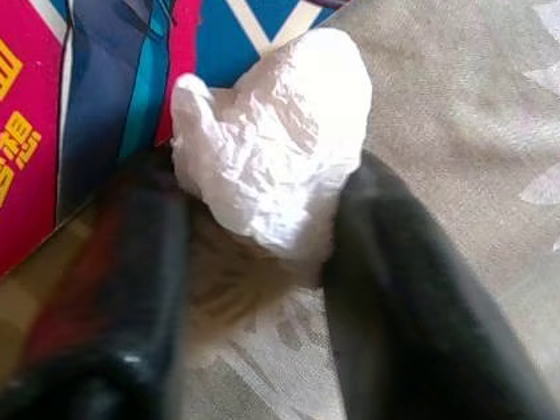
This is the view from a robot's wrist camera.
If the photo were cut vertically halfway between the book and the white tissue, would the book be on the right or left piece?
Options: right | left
left
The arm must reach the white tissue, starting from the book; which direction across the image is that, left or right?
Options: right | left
right
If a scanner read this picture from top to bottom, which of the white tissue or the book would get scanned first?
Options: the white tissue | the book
the book
